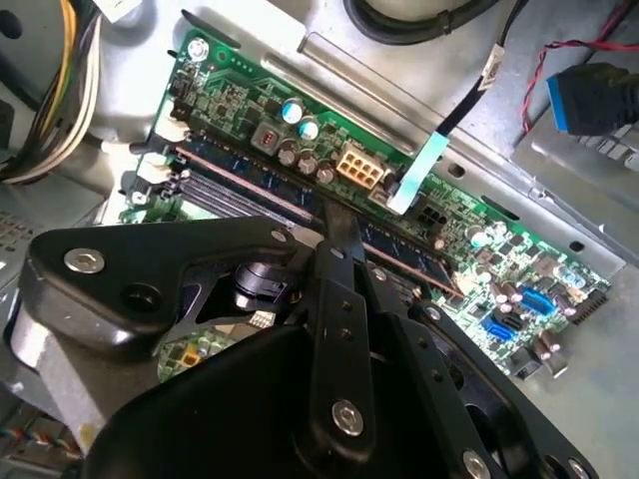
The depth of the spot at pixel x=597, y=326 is 21cm.
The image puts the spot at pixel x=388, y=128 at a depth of 18cm.
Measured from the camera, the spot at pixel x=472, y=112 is 18cm away.
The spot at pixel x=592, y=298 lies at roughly 21cm from the camera.
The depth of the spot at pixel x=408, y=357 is 8cm.
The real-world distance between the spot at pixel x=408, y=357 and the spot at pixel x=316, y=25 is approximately 14cm.
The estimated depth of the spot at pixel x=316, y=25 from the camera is 16cm.
